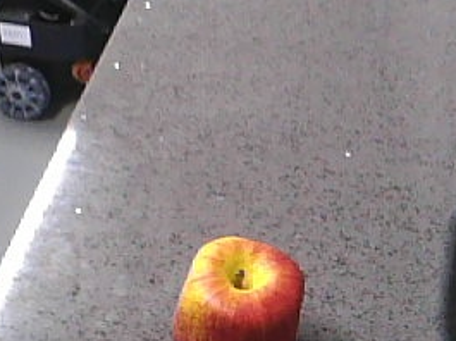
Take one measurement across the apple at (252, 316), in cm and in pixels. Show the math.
Real size ≈ 6.2 cm
Edges: (177, 302), (297, 325)
Apparent size = √((297 − 177)² + (325 − 302)²) = 122 px
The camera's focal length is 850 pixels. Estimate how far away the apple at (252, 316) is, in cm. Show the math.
Depth = focal length × real size / apparent size = 850 × 6.2 / 122 = 43.2 cm
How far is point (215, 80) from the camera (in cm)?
73.2
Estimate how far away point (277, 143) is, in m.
0.654
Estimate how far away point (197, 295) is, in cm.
43.1
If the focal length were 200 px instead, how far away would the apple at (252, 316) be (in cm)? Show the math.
Depth = focal length × real size / apparent size = 200 × 6.2 / 122 = 10.2 cm
